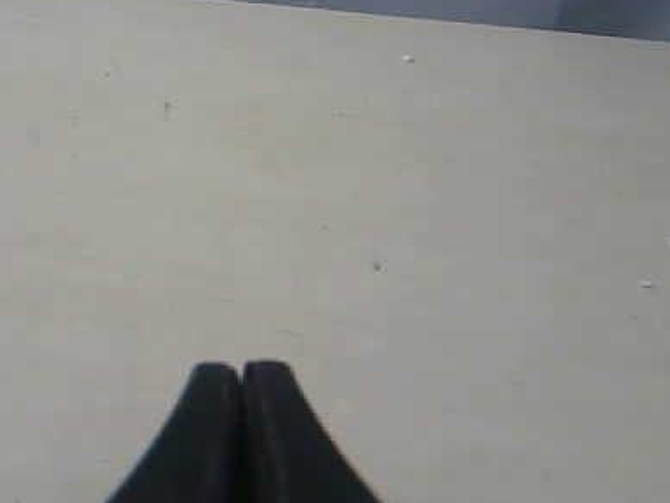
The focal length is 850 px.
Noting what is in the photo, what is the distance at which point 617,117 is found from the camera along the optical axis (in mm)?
582

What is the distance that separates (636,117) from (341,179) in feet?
0.737

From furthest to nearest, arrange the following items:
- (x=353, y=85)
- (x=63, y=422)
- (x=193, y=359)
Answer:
(x=353, y=85) > (x=193, y=359) > (x=63, y=422)

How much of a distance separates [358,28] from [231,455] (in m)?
0.589

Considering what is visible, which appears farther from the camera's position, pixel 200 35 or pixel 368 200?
pixel 200 35

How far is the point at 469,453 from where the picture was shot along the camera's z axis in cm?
34.3

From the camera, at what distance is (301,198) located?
46.1 cm

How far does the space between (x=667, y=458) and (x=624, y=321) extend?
0.257 ft

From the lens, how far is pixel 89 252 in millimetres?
403

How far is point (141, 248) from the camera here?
1.342ft

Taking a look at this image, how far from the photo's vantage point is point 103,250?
405 millimetres

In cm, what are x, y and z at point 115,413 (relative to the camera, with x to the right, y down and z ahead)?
(-8.5, 6.3, 33.1)

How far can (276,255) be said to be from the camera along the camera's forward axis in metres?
0.420

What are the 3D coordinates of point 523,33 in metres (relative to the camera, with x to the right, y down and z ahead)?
(0.146, -0.170, 0.678)

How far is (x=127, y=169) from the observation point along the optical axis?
46.1 cm

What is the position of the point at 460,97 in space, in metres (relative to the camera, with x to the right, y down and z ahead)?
(0.084, -0.103, 0.578)

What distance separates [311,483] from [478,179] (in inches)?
16.80

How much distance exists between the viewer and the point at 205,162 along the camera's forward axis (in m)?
0.477

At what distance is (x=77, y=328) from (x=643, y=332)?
0.256 meters

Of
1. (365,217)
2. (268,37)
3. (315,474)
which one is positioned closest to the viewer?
(315,474)

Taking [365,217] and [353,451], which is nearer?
[353,451]

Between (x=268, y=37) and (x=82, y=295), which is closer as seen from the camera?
(x=82, y=295)

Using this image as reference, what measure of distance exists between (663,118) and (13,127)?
416mm
